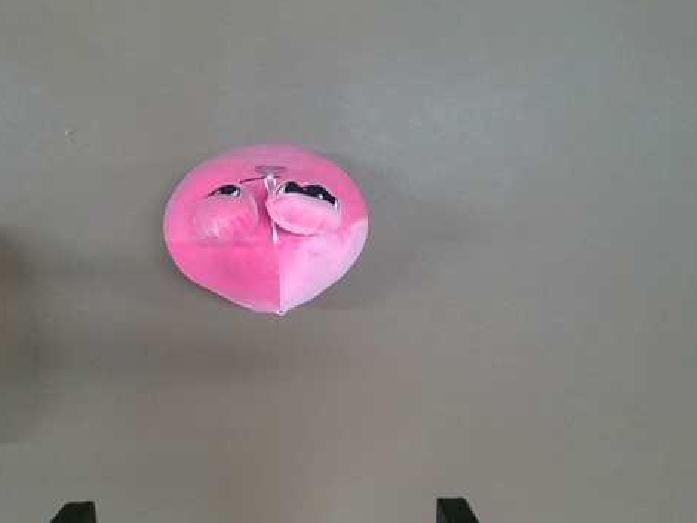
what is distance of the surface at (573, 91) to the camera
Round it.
~0.60 metres.

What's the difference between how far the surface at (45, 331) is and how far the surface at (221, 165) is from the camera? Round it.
~0.11 metres.

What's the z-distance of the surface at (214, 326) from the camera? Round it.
~0.62 metres.

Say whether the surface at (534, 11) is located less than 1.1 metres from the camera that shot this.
Yep.

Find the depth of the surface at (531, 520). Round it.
~0.67 metres.

